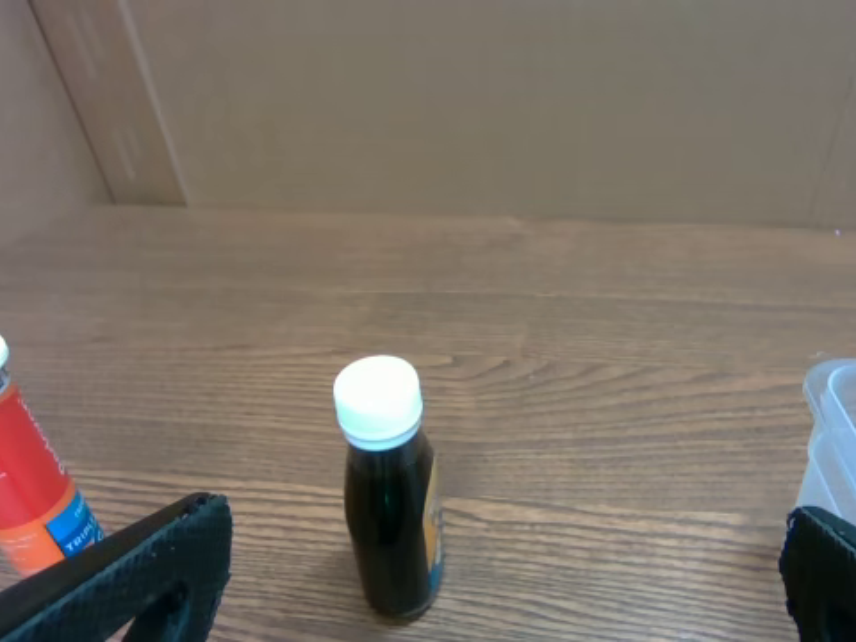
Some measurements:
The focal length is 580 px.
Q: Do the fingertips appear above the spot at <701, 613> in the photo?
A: Yes
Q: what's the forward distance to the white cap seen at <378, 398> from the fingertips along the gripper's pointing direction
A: Approx. 9.4cm
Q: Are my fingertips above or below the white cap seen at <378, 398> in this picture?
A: Below
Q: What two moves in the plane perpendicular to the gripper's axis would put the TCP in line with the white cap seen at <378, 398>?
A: 4.2cm left and 3.8cm down
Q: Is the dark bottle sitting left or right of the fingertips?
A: Left
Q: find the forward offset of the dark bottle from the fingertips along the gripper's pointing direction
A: Approx. 8.5cm
